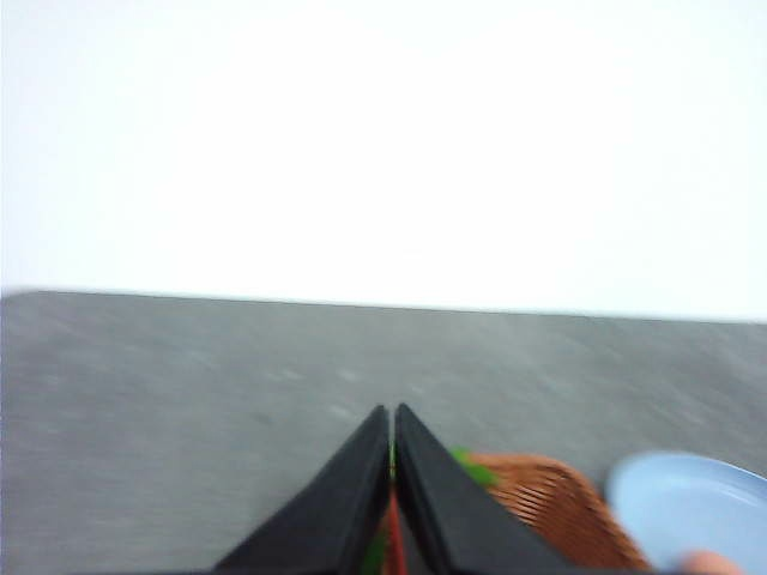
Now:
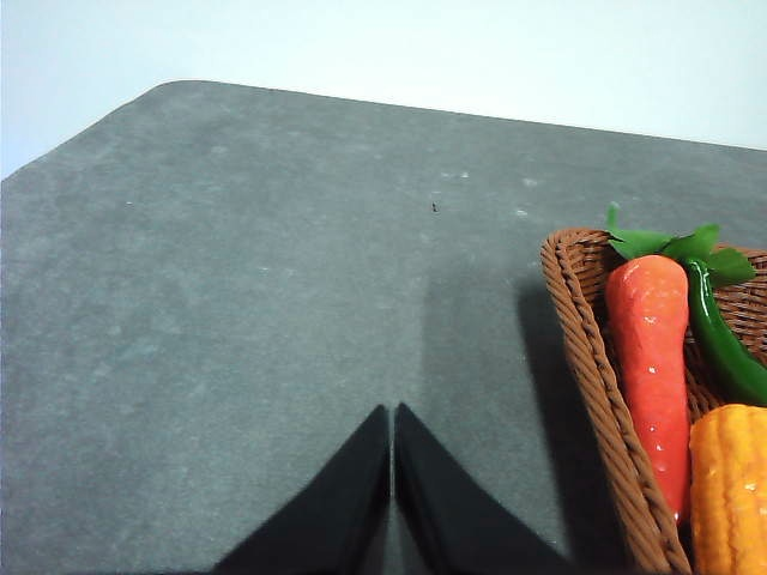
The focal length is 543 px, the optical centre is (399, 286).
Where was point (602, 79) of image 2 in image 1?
[403, 271]
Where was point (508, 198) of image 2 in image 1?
[328, 396]
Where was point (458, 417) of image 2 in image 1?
out of view
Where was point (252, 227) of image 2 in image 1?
[86, 472]
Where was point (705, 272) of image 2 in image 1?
hidden
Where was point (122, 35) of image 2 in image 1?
out of view
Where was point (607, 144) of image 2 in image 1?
[413, 322]
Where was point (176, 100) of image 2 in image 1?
[8, 319]
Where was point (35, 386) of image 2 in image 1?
out of view
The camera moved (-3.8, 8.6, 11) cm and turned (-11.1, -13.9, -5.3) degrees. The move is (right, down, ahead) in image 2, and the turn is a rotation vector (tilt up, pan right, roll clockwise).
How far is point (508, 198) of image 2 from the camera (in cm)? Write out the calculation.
Match in image 1: (328, 396)
Lens distortion: small
With the camera's turn undone = (328, 396) rotated by (11.1, 13.9, 5.3) degrees = (456, 288)
Parallax in y = 288 - 198 = 90 px
Pixels from centre = 288 - 286 = 2 px
Depth = (focal length × move down - pixels from centre × move ahead) / parallax = (543 × 8.6 - 2 × 11) / 90 = (4669.8 - 22) / 90 = 4647.8 / 90 = 51.6 cm
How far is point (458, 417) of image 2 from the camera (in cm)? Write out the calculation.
Match in image 1: out of view, so can't triangulate
Depth ≈ 28.4 cm
